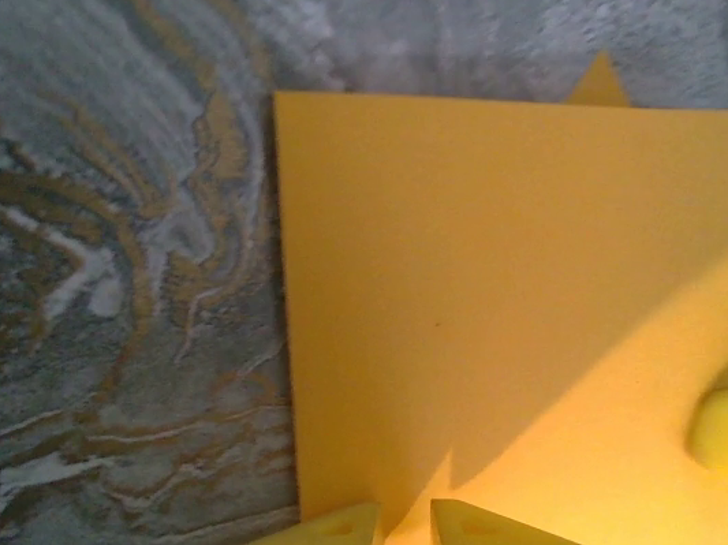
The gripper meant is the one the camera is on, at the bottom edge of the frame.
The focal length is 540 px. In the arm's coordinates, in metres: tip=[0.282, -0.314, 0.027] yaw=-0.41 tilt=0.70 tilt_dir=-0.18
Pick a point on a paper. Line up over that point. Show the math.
Paper: at (523, 282)
Going straight down, the gripper lands at: (397, 524)
Error right in the picture ~ 0.025 m
Error up in the picture ~ 0.040 m
Picture right, in the arm's axes = (cos(yaw), sin(yaw)) = (cos(-0.41), sin(-0.41)) = (0.917, -0.399)
Picture up, in the arm's axes = (-sin(yaw), cos(yaw)) = (0.399, 0.917)
Move = error right * picture right + error up * picture up = 0.025 * (0.917, -0.399) + 0.040 * (0.399, 0.917) = (0.039, 0.027) m
Target = tip + move = (0.282, -0.314) + (0.039, 0.027) = (0.321, -0.287) m
Distance to move = sqrt(0.039**2 + 0.027**2) = 0.047 m
Already lined up (within 0.02 m)? 0.047 >= 0.02, so no
